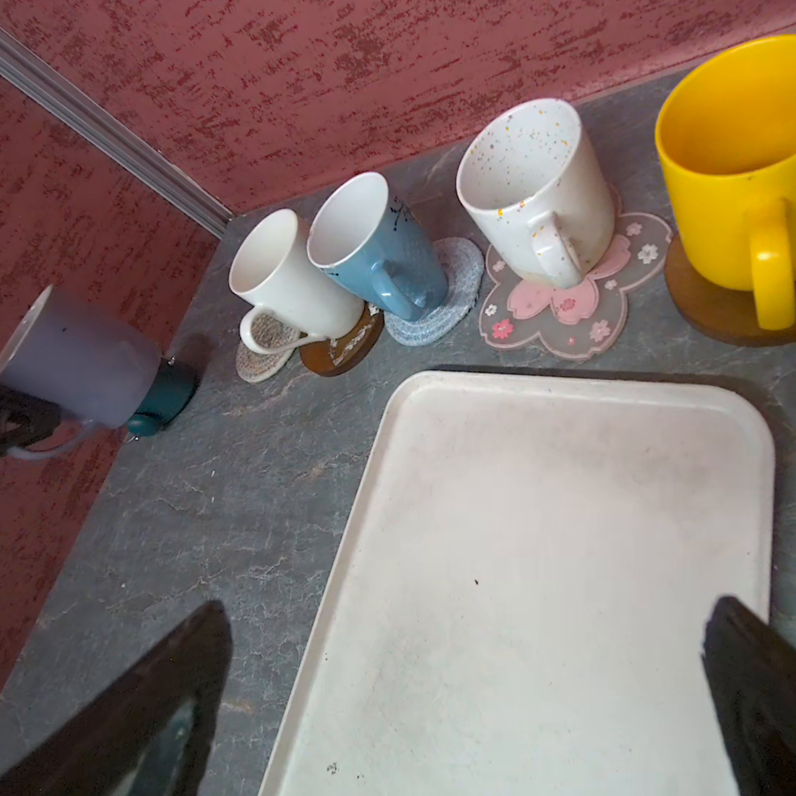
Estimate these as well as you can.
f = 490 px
- If the gripper moves 0.16 metres in the direction it points, is it still short of the lavender mug @ (76, 358), or not? Return a boolean.
- true
- Sideways, where's the lavender mug @ (76, 358) compared to the fingertips? Answer in a sentence.
- I need to move sideways to line up with the lavender mug @ (76, 358), and the move is 0.285 metres to the left.
